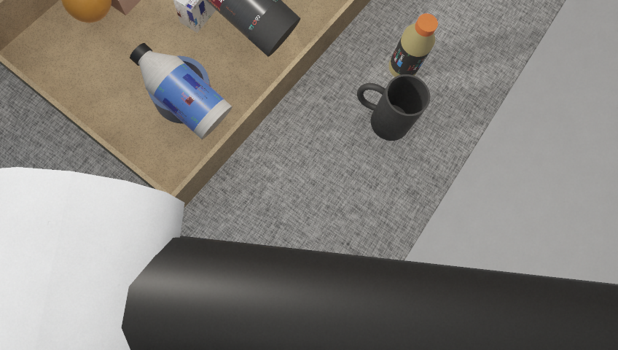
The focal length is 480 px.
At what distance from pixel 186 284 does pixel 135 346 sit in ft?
0.12

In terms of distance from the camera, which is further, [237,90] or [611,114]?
[611,114]

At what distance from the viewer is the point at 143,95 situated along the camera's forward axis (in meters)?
0.76

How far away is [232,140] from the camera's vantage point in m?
0.70

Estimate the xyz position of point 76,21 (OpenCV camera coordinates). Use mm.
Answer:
(-381, -252, 783)

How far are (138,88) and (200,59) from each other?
0.11 metres

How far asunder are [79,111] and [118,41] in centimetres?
13.4

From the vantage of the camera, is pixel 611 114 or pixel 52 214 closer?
pixel 52 214

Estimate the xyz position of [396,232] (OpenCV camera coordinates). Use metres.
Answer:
(0.135, 0.089, 0.735)

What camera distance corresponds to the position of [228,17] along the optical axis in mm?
709

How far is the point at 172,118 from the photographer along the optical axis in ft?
2.41

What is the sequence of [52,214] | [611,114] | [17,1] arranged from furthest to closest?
[611,114] > [17,1] > [52,214]

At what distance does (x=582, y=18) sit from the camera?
1.60 metres

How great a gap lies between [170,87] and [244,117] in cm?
10.9

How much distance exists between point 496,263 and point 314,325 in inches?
48.89

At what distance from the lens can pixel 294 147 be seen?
75.9cm

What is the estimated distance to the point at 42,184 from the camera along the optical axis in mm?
214

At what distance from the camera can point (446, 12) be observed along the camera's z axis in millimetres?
850

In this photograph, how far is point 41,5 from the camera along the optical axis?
767mm

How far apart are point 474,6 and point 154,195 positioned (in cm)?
78.8

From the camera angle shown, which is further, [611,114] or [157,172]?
[611,114]

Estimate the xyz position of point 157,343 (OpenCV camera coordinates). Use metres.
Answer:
(-0.070, 0.078, 0.222)

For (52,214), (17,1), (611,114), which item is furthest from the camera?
(611,114)
